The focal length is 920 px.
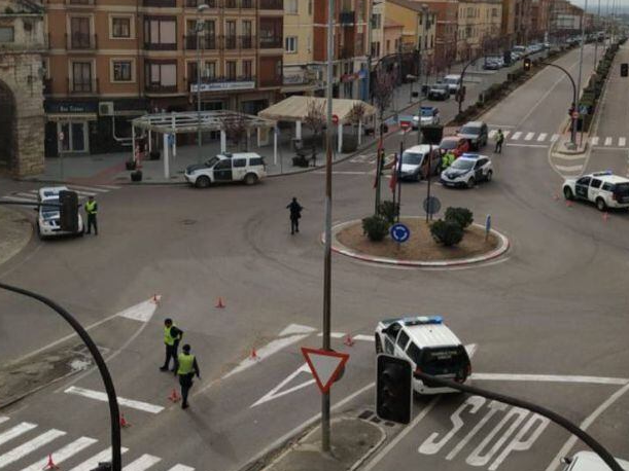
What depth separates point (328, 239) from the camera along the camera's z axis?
18.6 m

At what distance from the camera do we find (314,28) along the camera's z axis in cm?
6670

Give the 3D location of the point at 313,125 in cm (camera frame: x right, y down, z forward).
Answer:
(-5, -622, 5207)

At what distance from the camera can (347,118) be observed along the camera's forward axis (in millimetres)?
52269

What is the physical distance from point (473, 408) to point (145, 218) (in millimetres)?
20471

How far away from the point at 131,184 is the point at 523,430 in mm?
29403

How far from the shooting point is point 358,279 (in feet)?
94.9

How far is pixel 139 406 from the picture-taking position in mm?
19935

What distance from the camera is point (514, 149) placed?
2190 inches

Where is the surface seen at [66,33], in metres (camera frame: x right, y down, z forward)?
(-13.56, -11.07, 50.33)

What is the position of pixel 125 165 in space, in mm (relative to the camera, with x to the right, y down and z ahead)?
(-10077, -3766, 49217)

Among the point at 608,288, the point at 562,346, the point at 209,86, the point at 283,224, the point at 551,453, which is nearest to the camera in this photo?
the point at 551,453

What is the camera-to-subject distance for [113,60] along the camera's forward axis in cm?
5165

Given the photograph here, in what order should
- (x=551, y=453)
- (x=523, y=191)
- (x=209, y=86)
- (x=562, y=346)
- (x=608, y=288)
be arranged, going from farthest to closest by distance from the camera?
(x=209, y=86), (x=523, y=191), (x=608, y=288), (x=562, y=346), (x=551, y=453)

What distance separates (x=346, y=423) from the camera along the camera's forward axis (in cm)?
1889

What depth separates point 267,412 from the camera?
19.6 metres

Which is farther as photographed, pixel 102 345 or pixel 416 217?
pixel 416 217

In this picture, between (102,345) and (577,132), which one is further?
(577,132)

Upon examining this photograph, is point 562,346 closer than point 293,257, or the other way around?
point 562,346

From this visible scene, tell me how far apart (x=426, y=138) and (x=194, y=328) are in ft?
88.3

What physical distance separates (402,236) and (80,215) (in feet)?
45.9

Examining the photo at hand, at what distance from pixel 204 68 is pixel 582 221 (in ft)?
86.3

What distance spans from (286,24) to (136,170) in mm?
21584
